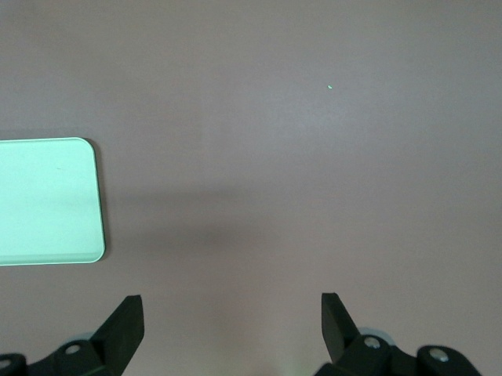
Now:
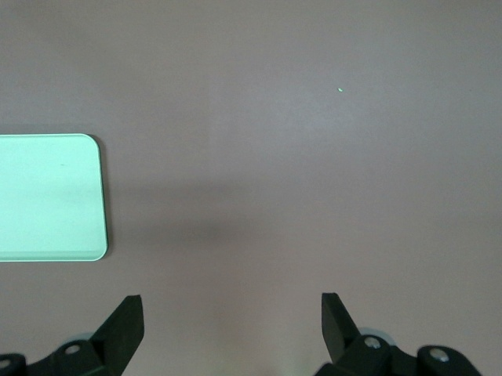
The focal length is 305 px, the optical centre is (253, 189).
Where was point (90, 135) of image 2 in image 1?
[85, 139]
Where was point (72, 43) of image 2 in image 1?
[65, 49]
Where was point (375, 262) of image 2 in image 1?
[370, 257]
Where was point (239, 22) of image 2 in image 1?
[228, 23]
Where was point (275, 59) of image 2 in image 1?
[265, 58]
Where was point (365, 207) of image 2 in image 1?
[359, 203]
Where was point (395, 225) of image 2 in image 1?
[389, 221]
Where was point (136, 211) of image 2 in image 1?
[132, 212]
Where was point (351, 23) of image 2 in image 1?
[338, 21]
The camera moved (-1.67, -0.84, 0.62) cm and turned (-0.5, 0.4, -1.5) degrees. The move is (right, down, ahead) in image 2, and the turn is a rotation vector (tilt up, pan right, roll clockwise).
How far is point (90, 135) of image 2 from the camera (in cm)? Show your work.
In image 1: (85, 139)
Lens distortion: small
With the camera's turn undone = (85, 139) rotated by (0.5, -0.4, 1.5) degrees = (83, 132)
Shift in x = 83 - 90 = -7 px, too small to triangulate
Estimated depth: about 60.6 cm
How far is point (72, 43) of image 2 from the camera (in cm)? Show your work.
In image 1: (65, 49)
Lens distortion: small
With the camera's turn undone = (65, 49) rotated by (0.5, -0.4, 1.5) degrees = (65, 40)
Shift in x = 65 - 72 = -7 px, too small to triangulate
Estimated depth: about 57.9 cm
